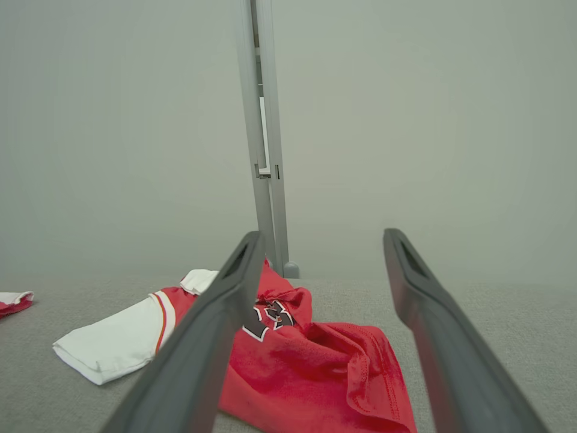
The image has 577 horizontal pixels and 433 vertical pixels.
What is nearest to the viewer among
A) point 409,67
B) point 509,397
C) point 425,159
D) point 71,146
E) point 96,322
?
point 509,397

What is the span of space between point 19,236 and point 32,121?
14.31 inches

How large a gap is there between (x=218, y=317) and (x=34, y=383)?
36.0 cm

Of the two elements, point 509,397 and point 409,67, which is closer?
point 509,397

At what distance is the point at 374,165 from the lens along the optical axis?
67.4cm

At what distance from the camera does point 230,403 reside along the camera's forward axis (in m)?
0.247

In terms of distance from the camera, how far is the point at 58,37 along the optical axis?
717 mm

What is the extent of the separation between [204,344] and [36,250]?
1.147 metres

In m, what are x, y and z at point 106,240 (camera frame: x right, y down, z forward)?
(-0.518, 0.068, 0.883)

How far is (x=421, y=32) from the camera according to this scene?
572 millimetres

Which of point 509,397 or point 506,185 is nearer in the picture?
point 509,397

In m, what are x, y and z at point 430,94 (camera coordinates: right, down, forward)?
(0.304, -0.260, 0.605)

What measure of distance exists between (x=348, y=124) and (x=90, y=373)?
1.988ft

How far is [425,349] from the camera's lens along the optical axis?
69mm

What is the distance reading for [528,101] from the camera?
575 mm

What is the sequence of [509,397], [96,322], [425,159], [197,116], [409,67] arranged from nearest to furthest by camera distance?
1. [509,397]
2. [96,322]
3. [409,67]
4. [425,159]
5. [197,116]

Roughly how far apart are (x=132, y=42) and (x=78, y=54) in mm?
146

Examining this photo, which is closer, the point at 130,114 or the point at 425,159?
the point at 425,159

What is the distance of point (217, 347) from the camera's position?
0.071 m

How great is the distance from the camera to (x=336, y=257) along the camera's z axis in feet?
2.517

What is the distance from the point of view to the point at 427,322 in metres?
0.069

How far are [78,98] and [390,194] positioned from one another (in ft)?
2.640

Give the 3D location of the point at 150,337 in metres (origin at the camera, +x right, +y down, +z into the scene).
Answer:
(-0.158, 0.139, 0.352)
